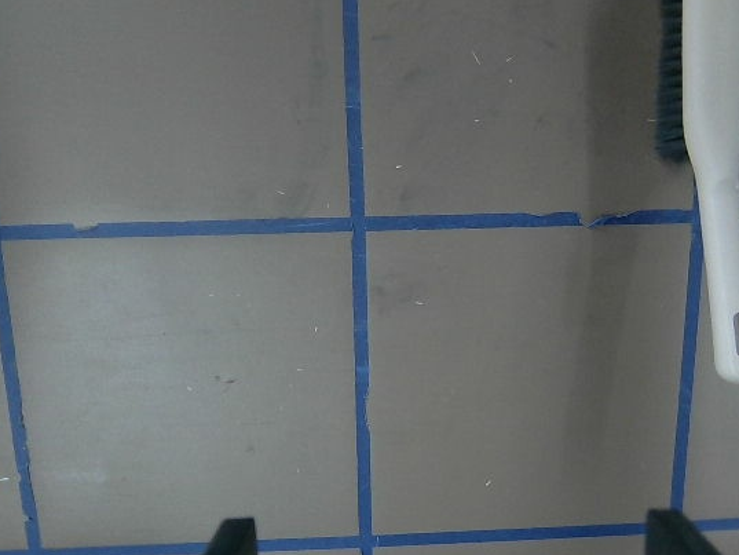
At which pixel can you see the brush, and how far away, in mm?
[721, 131], 368 mm

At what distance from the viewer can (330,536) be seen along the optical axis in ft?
1.557

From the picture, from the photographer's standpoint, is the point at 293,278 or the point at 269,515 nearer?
the point at 293,278

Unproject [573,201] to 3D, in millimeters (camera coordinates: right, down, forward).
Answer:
(139, -52, 432)

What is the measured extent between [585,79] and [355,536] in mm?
363

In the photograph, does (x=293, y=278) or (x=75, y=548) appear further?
(x=75, y=548)

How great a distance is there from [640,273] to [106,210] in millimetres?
367

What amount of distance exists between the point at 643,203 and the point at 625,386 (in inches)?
5.20

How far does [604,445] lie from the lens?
0.462 metres

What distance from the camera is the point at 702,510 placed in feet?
1.546

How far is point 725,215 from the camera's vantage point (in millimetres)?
365

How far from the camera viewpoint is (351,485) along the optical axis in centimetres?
46.7

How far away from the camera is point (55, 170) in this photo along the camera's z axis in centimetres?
43.0

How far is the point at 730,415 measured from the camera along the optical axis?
1.503 feet

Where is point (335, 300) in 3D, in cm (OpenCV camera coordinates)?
(-2.4, 1.6, 44.4)

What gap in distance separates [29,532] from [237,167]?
310mm

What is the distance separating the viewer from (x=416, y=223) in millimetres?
435
